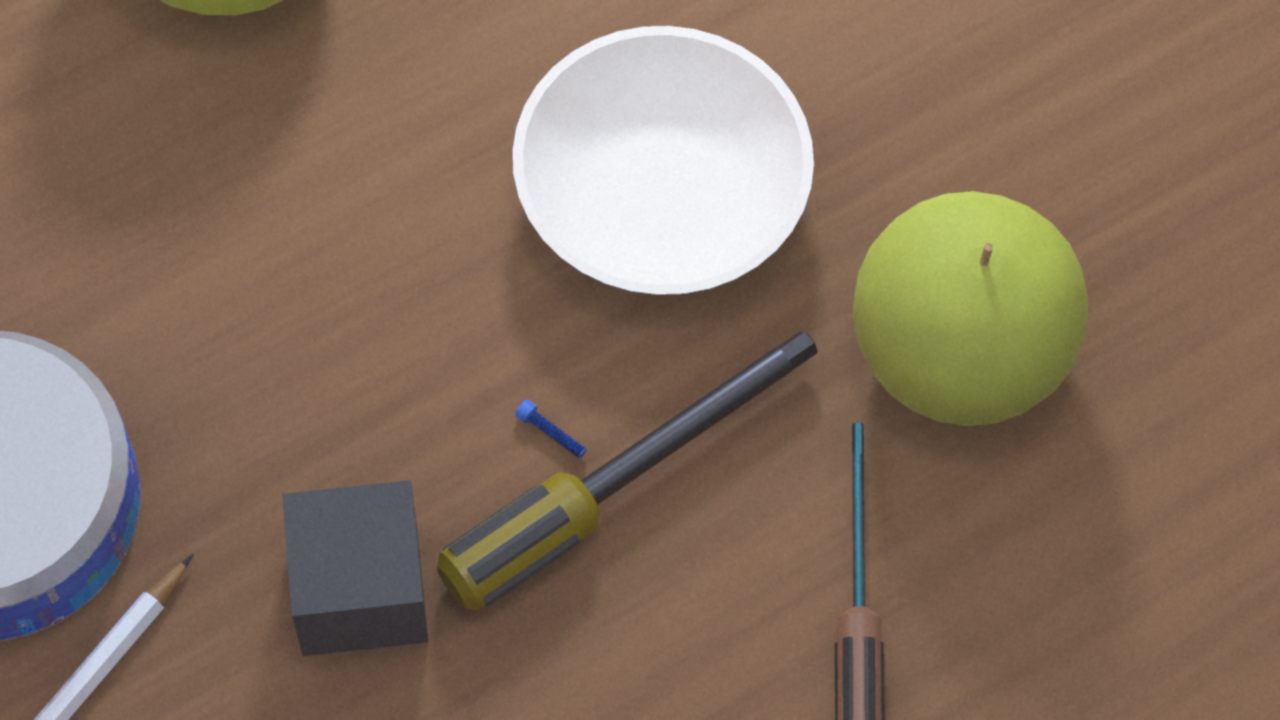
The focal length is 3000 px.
| the point at (1023, 147) z distance from camera | 36.4 inches. |
| the point at (389, 58) z distance from camera | 36.7 inches. |
| the point at (733, 60) z distance from camera | 35.9 inches. |
| the point at (94, 386) z distance from camera | 33.5 inches. |
| the block seen at (354, 568) z distance from camera | 32.6 inches. |
